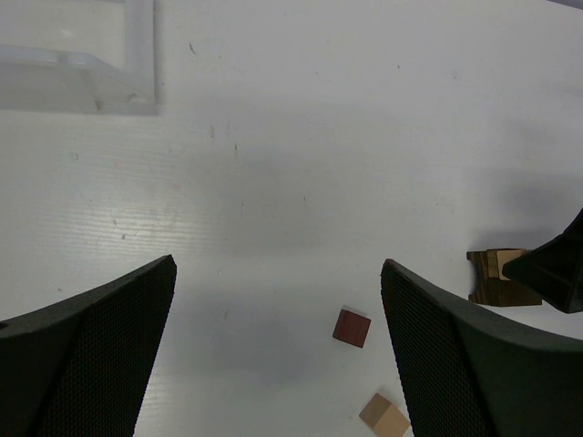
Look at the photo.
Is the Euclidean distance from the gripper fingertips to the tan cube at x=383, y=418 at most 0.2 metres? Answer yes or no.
no
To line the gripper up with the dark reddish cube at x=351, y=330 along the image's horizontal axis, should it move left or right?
right
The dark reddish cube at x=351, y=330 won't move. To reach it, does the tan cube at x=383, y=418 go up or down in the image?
up
